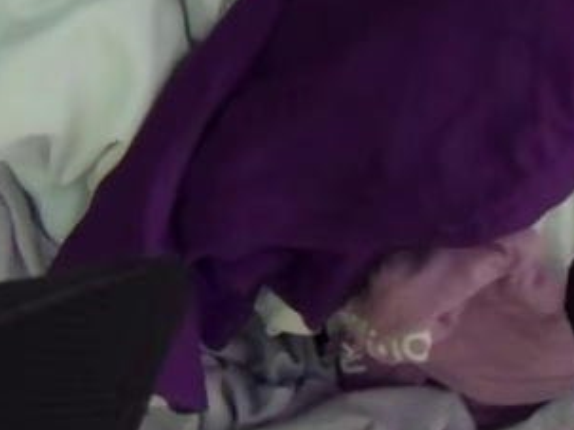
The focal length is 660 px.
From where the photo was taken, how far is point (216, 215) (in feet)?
0.757

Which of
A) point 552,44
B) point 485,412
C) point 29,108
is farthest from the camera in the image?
point 485,412

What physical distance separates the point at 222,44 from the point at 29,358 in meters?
0.195

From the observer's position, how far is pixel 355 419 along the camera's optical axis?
26.8 cm

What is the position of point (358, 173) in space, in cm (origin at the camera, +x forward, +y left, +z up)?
(22.5, -2.5, 1.4)

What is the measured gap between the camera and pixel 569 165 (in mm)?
223

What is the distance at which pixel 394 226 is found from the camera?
22.7cm

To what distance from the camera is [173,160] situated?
9.38 inches

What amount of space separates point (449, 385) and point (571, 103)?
5.14 inches

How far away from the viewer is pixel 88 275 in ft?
0.284

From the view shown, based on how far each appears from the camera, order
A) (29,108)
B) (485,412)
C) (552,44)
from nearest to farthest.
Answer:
(552,44), (29,108), (485,412)

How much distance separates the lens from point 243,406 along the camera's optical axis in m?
0.288

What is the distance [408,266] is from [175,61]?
123mm

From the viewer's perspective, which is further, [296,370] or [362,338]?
[296,370]

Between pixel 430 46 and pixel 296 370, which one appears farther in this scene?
pixel 296 370

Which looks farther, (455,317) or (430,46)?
(455,317)

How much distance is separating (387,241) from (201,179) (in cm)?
7.0

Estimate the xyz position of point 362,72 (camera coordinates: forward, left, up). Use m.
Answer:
(0.223, -0.026, 0.049)

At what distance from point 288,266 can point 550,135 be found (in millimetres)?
109

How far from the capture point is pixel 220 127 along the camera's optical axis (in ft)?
0.781

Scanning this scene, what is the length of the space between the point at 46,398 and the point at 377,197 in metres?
0.166

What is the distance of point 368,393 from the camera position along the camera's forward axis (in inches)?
10.91

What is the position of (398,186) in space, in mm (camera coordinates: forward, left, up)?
(223, -38, 10)
